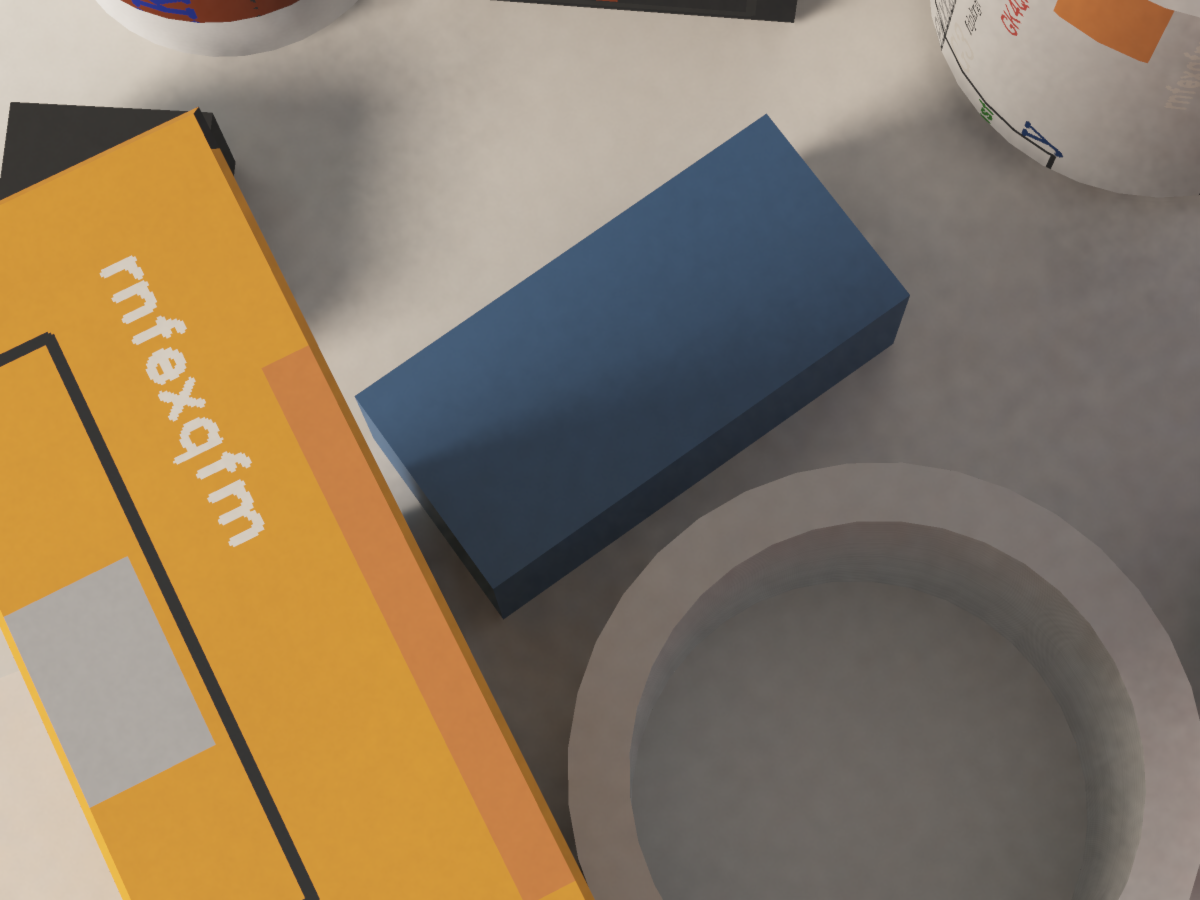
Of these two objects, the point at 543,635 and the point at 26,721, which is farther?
the point at 543,635

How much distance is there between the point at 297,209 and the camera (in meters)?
0.42

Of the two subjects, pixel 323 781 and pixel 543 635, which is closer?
pixel 323 781

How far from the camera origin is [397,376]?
1.273 ft

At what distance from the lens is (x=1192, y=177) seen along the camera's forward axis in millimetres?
407

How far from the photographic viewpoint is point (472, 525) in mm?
382

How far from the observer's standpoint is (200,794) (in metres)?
0.21

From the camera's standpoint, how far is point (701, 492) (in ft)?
1.35

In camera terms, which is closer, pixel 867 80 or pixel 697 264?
pixel 697 264

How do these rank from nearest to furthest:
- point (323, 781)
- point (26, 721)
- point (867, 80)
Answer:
1. point (323, 781)
2. point (26, 721)
3. point (867, 80)

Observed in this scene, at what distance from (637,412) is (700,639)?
42mm

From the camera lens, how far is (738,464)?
1.352 feet

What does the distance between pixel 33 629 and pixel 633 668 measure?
0.486 feet

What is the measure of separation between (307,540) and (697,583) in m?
0.14

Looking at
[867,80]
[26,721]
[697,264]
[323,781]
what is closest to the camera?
[323,781]

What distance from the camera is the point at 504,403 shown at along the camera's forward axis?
387 millimetres

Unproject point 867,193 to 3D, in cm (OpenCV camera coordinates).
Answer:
(4.8, -4.6, 42.4)

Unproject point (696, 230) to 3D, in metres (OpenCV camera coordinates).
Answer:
(0.016, -0.036, 0.393)

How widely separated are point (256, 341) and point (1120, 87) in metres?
0.20

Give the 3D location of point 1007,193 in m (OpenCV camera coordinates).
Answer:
(0.072, -0.046, 0.423)

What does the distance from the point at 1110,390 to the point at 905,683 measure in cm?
6.3

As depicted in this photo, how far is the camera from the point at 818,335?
0.39 meters

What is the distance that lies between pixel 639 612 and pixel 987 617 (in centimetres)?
7.3
